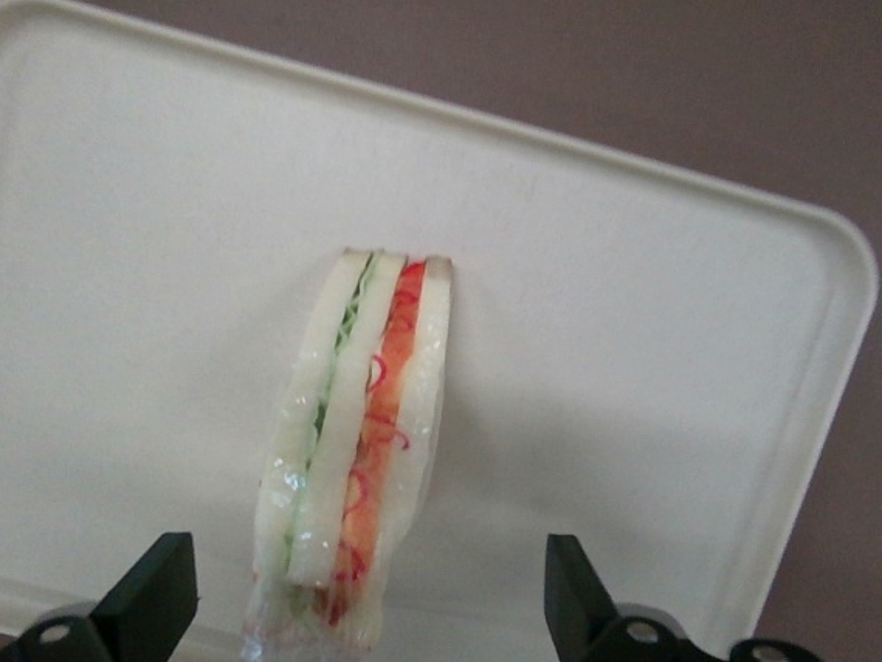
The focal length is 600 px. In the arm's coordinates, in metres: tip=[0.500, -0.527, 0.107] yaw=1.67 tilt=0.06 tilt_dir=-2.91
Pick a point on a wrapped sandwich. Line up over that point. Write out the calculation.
Wrapped sandwich: at (361, 434)
Where the gripper would land: (380, 510)
Gap right in the picture ≈ -0.006 m
Gap up in the picture ≈ 0.023 m
Picture right, in the arm's axes = (cos(yaw), sin(yaw)) = (cos(1.67), sin(1.67)) = (-0.099, 0.995)
Picture up, in the arm's axes = (-sin(yaw), cos(yaw)) = (-0.995, -0.099)
Move = gap right × picture right + gap up × picture up = -0.006 × (-0.099, 0.995) + 0.023 × (-0.995, -0.099) = (-0.022, -0.008) m
Goal = tip + move = (0.500, -0.527) + (-0.022, -0.008) = (0.478, -0.535) m
Distance to move = √((-0.022)² + (-0.008)²) = 0.023 m
Lined up before moving (within 0.02 m)? 0.023 ≥ 0.02, so no
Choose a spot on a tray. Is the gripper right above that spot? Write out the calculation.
Tray: at (662, 327)
Where the gripper would land: (380, 510)
Gap right in the picture ≈ 0.116 m
Gap up in the picture ≈ 0.051 m
Picture right, in the arm's axes = (cos(yaw), sin(yaw)) = (cos(1.67), sin(1.67)) = (-0.099, 0.995)
Picture up, in the arm's axes = (-sin(yaw), cos(yaw)) = (-0.995, -0.099)
Move = gap right × picture right + gap up × picture up = 0.116 × (-0.099, 0.995) + 0.051 × (-0.995, -0.099) = (-0.062, 0.110) m
Goal = tip + move = (0.500, -0.527) + (-0.062, 0.110) = (0.438, -0.417) m
Distance to move = √((-0.062)² + 0.110²) = 0.126 m
Lined up (within 0.02 m)? 0.126 ≥ 0.02, so no
